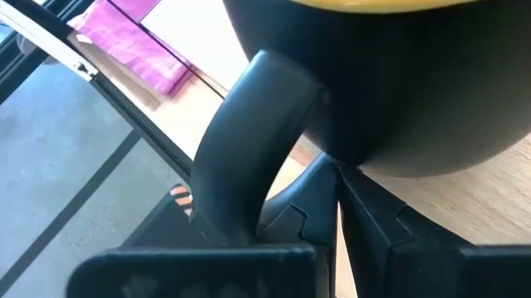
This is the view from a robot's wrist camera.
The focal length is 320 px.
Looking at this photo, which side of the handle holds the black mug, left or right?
Right
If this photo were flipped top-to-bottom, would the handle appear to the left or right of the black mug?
Left
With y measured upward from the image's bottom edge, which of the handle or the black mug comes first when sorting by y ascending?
The handle
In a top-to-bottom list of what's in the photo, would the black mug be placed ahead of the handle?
Yes
